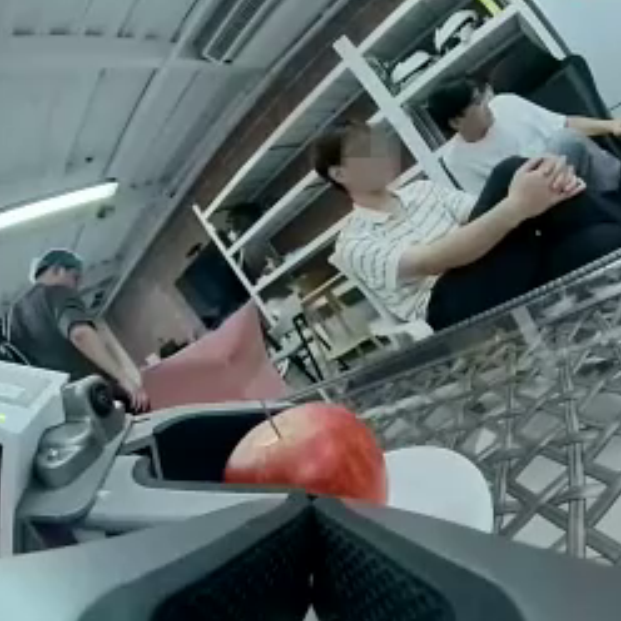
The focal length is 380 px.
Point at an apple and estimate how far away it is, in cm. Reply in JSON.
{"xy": [314, 449], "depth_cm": 15.7}
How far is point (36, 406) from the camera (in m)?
0.141
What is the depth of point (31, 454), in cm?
13.1
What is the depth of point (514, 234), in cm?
83.1
